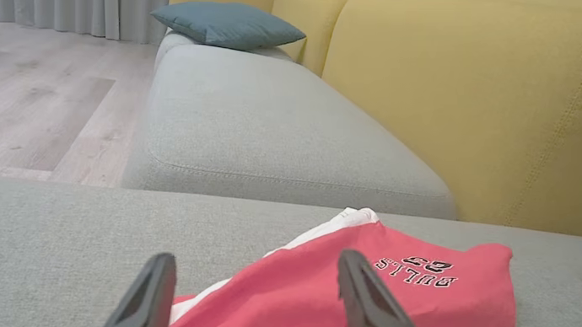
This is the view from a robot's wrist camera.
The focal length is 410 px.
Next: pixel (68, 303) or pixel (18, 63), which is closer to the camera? pixel (68, 303)
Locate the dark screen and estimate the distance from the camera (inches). no dark screen in view
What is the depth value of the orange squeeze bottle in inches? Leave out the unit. not in frame
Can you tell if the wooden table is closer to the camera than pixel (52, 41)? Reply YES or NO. wooden table not visible
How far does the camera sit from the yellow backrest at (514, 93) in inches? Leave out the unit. 28.5
